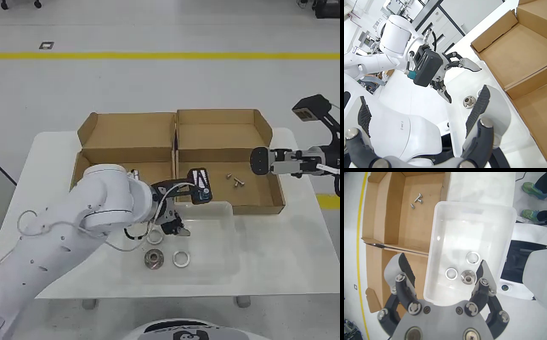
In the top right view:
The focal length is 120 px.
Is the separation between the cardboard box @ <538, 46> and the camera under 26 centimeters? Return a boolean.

false

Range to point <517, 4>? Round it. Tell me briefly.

It's 64 centimeters away.

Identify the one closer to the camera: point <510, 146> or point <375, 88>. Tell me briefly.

Going with point <510, 146>.

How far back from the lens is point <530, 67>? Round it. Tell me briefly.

Looks like 43 centimeters.

